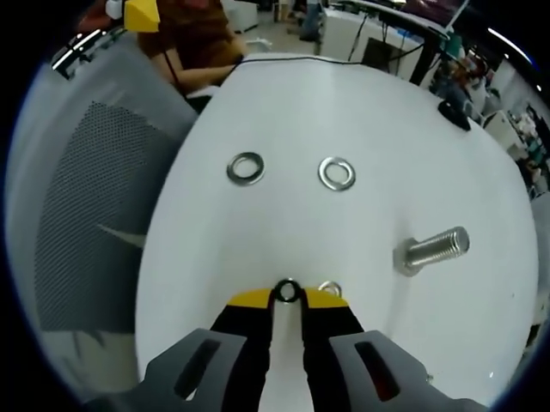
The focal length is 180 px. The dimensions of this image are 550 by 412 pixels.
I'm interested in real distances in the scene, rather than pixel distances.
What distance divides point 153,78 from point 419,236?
1.081ft

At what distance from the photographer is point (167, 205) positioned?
0.151 meters

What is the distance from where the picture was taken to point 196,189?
0.513 ft

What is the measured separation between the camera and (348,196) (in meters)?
0.152

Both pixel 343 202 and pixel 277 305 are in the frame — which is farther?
pixel 343 202

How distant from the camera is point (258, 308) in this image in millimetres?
80

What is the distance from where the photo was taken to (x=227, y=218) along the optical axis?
14.5cm

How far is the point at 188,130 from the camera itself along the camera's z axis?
0.199 metres

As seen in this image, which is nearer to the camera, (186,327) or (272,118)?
(186,327)

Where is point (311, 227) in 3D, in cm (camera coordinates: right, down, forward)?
(2.4, 1.4, 14.2)

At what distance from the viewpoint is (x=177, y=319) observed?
11.1 cm

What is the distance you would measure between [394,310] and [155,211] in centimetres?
23.3

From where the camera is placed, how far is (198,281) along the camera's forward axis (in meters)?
0.125

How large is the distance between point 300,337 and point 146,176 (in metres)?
0.218

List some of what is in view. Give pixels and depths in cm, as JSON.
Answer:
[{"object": "small washer", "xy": [288, 291], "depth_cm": 12.3}]

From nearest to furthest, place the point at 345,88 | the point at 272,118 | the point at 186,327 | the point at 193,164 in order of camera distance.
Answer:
the point at 186,327
the point at 193,164
the point at 272,118
the point at 345,88

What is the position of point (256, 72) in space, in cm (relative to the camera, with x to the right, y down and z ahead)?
(-4.2, -23.3, 24.3)

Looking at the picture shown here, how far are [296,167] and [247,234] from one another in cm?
7.5
